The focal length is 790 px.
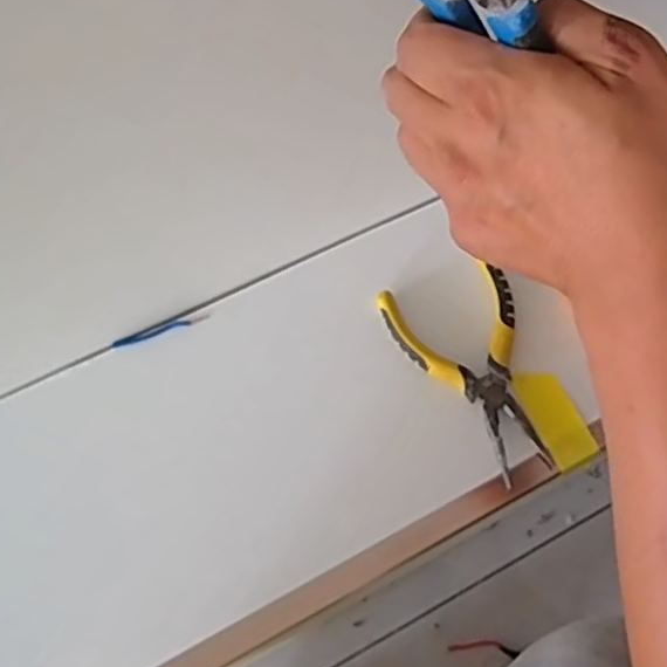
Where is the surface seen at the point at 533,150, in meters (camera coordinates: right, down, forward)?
(0.069, -0.063, 0.260)

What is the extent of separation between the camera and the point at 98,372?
573 mm

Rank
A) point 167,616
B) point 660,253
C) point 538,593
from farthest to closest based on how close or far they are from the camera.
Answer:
1. point 538,593
2. point 167,616
3. point 660,253

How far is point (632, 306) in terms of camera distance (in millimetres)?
251

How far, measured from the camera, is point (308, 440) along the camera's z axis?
58.0 cm

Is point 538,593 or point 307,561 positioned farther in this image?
point 538,593

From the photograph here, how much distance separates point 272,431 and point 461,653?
0.275 meters

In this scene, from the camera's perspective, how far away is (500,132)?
0.860 ft

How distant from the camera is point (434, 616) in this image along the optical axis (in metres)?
0.702

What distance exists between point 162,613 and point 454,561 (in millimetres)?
275

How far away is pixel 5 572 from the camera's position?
1.826ft

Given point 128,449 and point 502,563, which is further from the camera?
point 502,563

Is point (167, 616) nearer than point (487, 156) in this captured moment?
No

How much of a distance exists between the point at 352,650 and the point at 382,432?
0.753ft

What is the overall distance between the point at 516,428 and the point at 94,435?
28.4 centimetres

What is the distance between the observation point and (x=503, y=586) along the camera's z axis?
2.291 feet

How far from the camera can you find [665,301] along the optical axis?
24.5cm

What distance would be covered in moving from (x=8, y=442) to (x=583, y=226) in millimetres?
443

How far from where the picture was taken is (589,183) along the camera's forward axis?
0.830ft

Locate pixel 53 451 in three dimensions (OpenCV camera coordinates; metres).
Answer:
(-0.180, 0.075, 0.573)

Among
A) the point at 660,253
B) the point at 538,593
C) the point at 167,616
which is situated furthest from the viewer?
the point at 538,593

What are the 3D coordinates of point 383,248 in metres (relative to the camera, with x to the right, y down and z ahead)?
(0.039, -0.064, 0.587)

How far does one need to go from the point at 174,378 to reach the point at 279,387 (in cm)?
7.0
